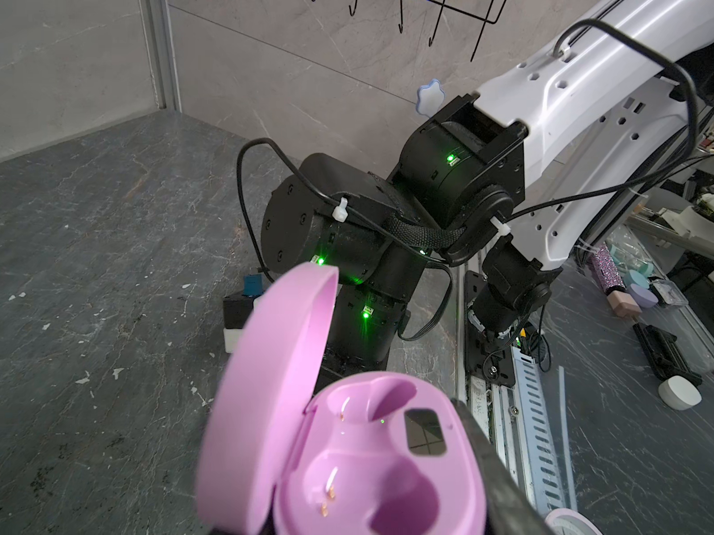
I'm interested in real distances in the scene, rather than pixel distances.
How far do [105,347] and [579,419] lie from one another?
0.573 meters

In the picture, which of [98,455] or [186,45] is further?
[186,45]

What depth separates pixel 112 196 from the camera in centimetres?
47.9

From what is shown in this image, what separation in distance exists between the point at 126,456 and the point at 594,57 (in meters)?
0.451

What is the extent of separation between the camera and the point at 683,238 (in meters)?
0.887

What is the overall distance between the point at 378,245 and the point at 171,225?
0.399 meters

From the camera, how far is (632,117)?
246mm

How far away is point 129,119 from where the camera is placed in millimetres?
652

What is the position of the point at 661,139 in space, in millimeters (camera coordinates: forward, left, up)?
(244, -279, 109)

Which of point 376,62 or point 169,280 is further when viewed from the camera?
point 376,62

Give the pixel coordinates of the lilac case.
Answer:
[373,462]

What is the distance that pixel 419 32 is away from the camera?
0.523 meters

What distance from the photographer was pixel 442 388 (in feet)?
1.250

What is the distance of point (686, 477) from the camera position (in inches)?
14.37

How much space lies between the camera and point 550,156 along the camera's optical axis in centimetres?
19.2

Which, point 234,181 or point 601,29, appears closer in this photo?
point 601,29

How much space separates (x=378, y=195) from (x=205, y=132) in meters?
0.641

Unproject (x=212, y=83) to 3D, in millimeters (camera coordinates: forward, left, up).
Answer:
(702, 328, 397)
